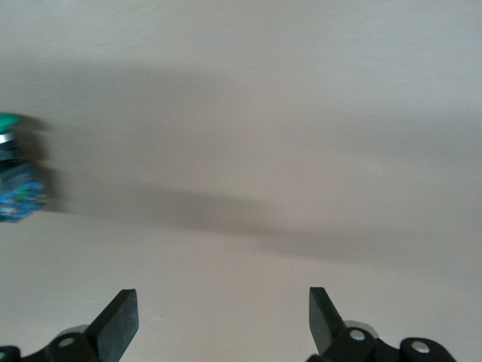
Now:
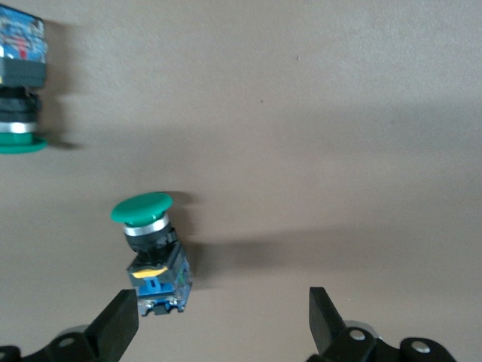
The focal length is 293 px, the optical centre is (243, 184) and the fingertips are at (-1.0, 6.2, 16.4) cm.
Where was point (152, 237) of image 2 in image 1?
out of view
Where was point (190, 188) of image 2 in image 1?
[40, 114]
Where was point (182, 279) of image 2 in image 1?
[23, 196]
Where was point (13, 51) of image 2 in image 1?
out of view
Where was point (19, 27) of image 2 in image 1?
out of view
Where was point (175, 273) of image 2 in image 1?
[9, 187]
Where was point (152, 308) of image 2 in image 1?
out of view
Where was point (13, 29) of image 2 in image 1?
out of view
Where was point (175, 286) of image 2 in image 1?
[8, 199]
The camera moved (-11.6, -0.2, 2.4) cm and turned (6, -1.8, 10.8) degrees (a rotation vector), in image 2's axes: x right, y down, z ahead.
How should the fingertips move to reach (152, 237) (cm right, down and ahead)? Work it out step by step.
Same point in image 1: out of view, so can't triangulate
Estimated depth ≈ 18.6 cm
Right of the camera = (x - centre x) * depth / focal length = (152 - 243) * 18.6 / 293 = -5.8 cm
Down from the camera = (y - centre y) * depth / focal length = (237 - 184) * 18.6 / 293 = 3.4 cm
Offset = (right, down, depth) - fingertips = (-5.8, 3.4, 18.6) - (-1.0, 6.2, 16.4) = (-4.8, -2.8, 2.2) cm
Between the fingers? no
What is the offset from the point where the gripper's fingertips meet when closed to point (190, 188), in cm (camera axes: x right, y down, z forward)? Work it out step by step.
Same point in image 1: (40, 114)
Lens distortion: small
Corrected for the turn = (40, 114) rotated by (-6, 1.8, -10.8) degrees = (49, 184)
Shift in x = 49 - 190 = -141 px
Pixels from centre = 49 - 243 = -194 px
Depth = (focal length * move right - pixels from centre * move ahead) / shift = (293 * (-11.6) - (-194) * 2.4) / (-141) = (-3398.8 - (-465.6)) / (-141) = -2933.2 / (-141) = 20.8 cm
Right of the camera = (x - centre x) * depth / focal length = (190 - 243) * 20.8 / 293 = -3.8 cm
Down from the camera = (y - centre y) * depth / focal length = (188 - 184) * 20.8 / 293 = 0.3 cm
Offset = (right, down, depth) - fingertips = (-3.8, 0.3, 20.8) - (-1.0, 6.2, 16.4) = (-2.8, -5.9, 4.4) cm
Between the fingers? no
